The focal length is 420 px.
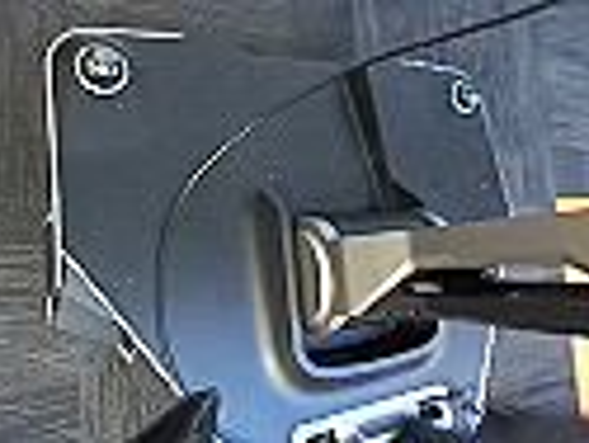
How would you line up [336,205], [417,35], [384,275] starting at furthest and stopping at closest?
[417,35] → [336,205] → [384,275]

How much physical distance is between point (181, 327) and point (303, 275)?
138mm

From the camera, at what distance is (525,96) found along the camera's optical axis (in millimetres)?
1197

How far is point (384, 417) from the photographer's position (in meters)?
0.506

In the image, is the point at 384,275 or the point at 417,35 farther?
the point at 417,35

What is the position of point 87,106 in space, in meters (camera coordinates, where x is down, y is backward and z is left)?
(-0.121, -0.433, 0.217)

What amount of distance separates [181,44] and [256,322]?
339mm

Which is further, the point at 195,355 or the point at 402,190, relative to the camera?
the point at 402,190

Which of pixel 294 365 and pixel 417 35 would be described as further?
pixel 417 35

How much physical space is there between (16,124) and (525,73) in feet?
4.049

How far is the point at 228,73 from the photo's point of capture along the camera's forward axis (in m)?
0.526

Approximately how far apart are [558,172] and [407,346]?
3.114ft

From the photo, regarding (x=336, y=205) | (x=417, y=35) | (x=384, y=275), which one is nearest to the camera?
(x=384, y=275)

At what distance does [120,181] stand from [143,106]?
0.092 m

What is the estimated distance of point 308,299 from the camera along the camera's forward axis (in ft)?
1.457

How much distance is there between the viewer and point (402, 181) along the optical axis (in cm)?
61.5

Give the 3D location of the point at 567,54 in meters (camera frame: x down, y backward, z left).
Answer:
(-0.491, -1.306, -0.800)

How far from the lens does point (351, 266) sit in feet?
1.296

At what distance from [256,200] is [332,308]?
15.7 cm

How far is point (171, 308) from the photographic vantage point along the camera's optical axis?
424 millimetres

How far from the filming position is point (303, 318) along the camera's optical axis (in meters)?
0.453

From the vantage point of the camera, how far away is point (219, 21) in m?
0.827

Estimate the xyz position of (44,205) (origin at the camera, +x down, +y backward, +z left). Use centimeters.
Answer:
(-2.6, -64.7, 39.6)
